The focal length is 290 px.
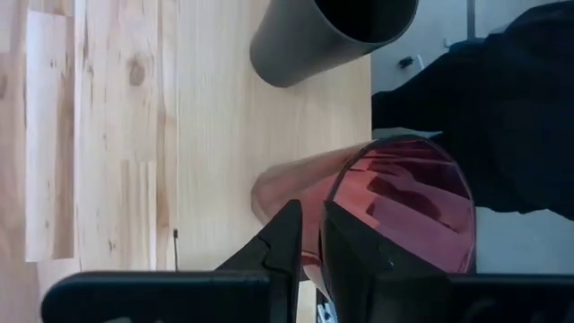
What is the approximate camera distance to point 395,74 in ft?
4.707

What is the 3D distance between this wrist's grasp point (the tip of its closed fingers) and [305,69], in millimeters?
137

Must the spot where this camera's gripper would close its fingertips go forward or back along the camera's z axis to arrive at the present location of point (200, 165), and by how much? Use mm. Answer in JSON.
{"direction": "forward", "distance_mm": 137}

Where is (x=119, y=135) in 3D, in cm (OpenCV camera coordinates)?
(-20.8, -3.6, 35.5)

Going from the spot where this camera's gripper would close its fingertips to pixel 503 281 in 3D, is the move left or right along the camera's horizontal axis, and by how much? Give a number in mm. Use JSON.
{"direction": "right", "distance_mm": 16}

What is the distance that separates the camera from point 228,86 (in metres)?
0.257

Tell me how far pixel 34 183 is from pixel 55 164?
28 millimetres

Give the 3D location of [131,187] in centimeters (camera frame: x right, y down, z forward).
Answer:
(-19.7, 3.0, 36.2)

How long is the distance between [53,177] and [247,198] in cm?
24.1

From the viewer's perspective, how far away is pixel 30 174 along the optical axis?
0.322 meters

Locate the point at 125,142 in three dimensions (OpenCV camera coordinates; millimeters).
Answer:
(-203, -27, 358)

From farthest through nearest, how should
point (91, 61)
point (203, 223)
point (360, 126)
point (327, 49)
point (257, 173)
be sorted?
point (91, 61) > point (360, 126) > point (257, 173) > point (203, 223) > point (327, 49)

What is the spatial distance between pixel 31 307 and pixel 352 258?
0.422 m

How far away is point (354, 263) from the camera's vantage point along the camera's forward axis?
68 mm

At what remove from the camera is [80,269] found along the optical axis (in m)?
0.342

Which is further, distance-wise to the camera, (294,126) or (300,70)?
(294,126)

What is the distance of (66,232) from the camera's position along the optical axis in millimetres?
336

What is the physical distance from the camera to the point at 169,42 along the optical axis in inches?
14.80

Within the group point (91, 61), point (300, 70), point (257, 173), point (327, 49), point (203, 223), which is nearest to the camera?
point (327, 49)

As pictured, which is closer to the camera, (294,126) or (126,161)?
(294,126)

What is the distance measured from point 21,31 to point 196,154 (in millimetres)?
268

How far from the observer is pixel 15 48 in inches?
12.44

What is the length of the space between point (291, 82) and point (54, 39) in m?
0.288

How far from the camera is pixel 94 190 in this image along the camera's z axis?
13.62 inches

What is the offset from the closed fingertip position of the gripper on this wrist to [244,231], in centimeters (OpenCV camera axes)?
(-5.1, 4.4, 15.9)

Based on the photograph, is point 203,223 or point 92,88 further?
point 92,88

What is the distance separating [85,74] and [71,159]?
0.101m
